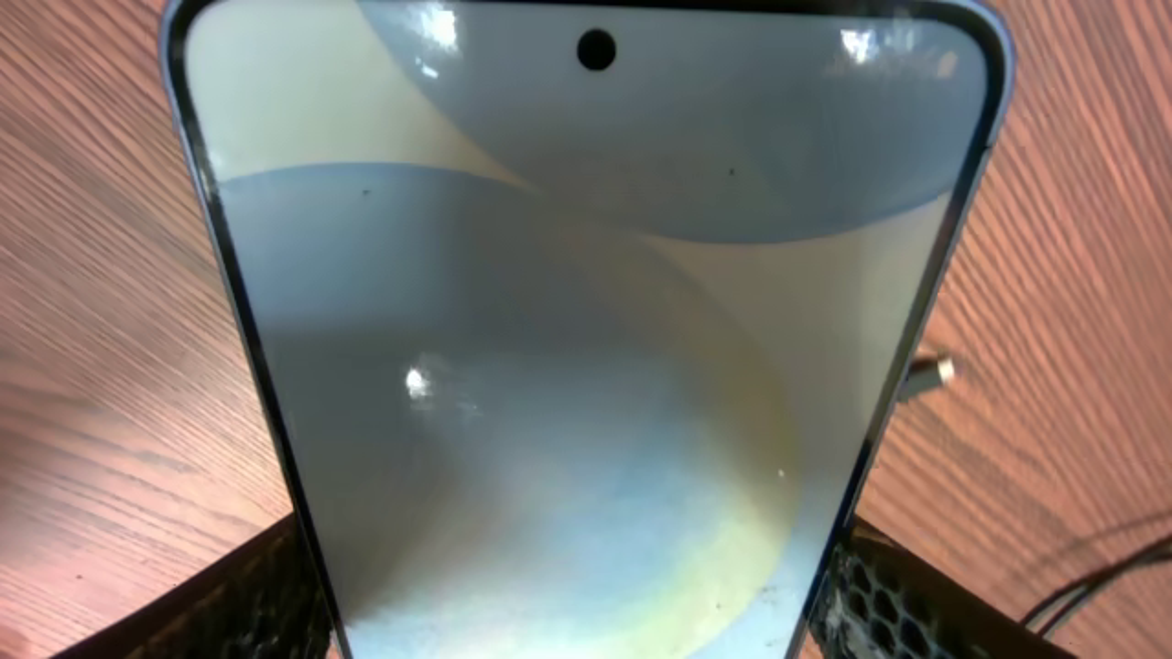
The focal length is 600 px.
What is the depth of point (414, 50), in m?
0.05
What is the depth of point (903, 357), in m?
0.07
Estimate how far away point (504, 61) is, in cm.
5.4
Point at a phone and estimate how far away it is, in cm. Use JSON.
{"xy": [583, 213], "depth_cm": 6.0}
